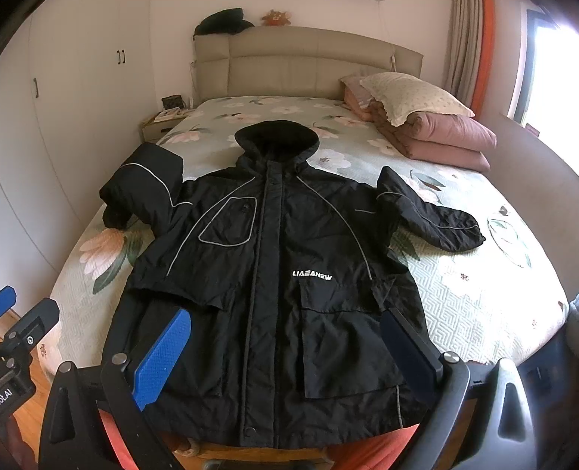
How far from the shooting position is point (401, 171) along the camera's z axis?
765 mm

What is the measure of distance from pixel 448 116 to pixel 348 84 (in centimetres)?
85.1

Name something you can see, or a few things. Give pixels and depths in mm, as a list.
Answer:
- bed (475, 293): 389 mm

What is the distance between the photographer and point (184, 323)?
10.1 cm

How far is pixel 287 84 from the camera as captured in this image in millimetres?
1504

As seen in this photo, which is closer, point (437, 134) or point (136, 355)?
point (136, 355)

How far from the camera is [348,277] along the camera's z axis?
408mm

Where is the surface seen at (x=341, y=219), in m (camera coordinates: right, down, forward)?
(0.120, -0.035, 0.514)

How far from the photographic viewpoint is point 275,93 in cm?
154.1

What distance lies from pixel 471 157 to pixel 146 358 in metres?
1.349

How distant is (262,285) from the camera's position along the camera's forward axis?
37.9 cm

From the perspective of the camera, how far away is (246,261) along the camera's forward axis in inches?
16.16

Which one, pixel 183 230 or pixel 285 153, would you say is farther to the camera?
pixel 285 153

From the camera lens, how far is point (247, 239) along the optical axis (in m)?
0.443

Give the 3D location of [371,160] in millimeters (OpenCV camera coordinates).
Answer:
(310, -283, 799)

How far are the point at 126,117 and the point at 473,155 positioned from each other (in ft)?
7.601

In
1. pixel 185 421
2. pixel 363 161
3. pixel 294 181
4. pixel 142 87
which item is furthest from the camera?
pixel 142 87

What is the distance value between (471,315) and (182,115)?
2053 mm
